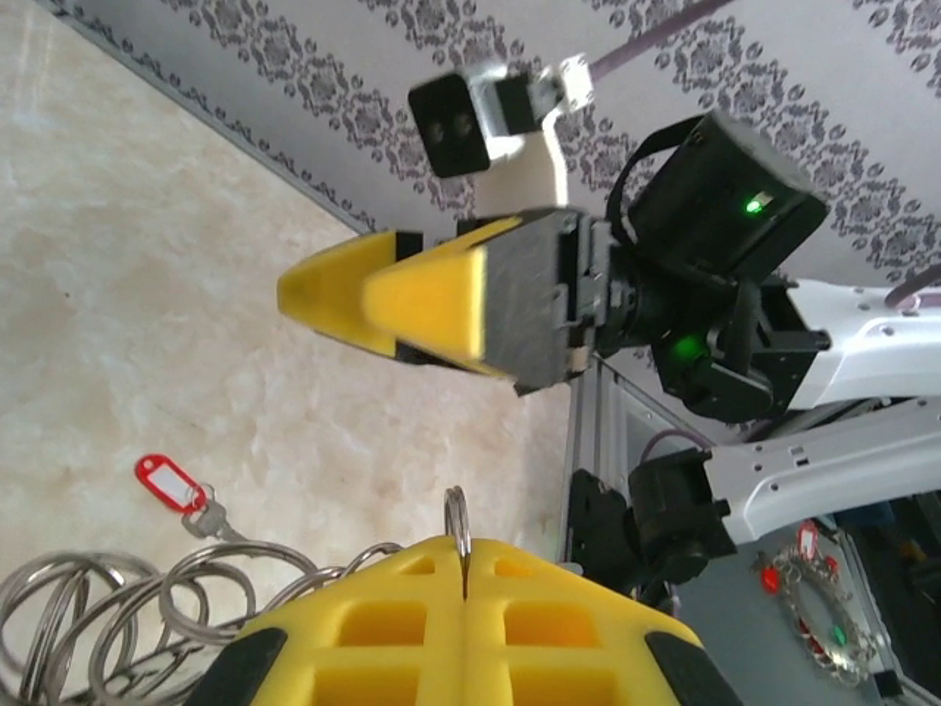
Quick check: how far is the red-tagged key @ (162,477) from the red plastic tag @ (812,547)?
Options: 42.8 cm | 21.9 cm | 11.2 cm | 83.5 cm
83.5 cm
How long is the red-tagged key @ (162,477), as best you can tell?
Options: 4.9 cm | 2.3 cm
4.9 cm
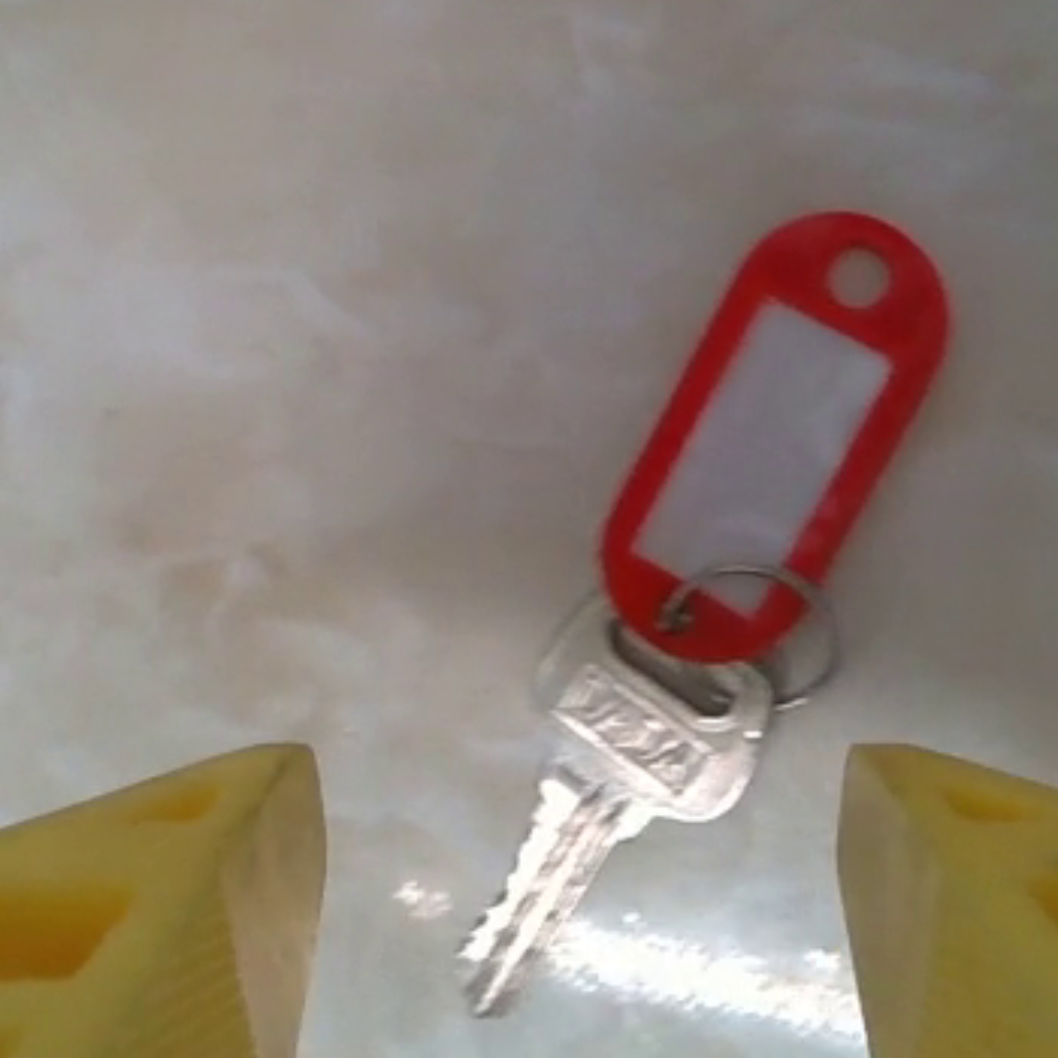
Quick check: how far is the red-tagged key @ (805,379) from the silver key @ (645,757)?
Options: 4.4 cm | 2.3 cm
4.4 cm
